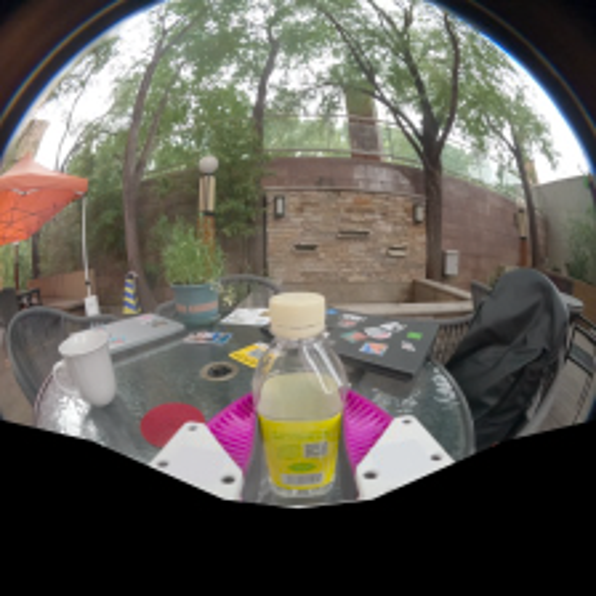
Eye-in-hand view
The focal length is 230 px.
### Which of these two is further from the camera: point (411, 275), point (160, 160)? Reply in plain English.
Seen from the camera, of point (411, 275) and point (160, 160) the further one is point (411, 275).

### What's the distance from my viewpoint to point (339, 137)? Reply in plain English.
Point (339, 137) appears at a camera distance of 3.00 m.

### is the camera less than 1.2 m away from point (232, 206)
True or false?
false

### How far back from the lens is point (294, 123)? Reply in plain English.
The depth at point (294, 123) is 2.90 m.

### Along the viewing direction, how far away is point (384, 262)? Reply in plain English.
Point (384, 262) appears at a camera distance of 3.42 m.

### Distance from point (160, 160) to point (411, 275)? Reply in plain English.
The straight-line distance between point (411, 275) and point (160, 160) is 4.24 m.

